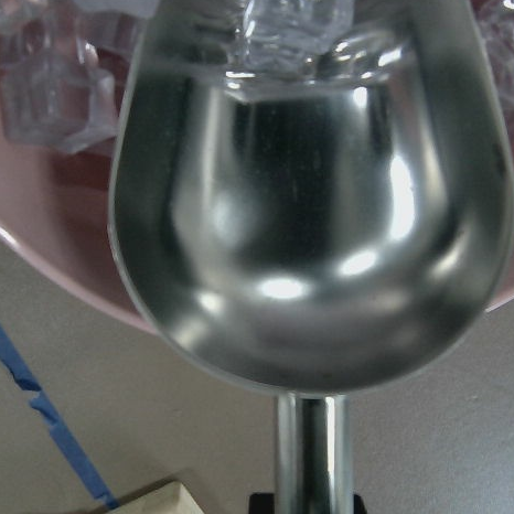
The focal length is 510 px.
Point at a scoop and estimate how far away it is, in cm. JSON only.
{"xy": [311, 233], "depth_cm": 13.6}
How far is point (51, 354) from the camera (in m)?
0.24
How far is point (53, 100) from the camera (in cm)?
13.9
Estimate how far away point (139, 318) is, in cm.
13.7
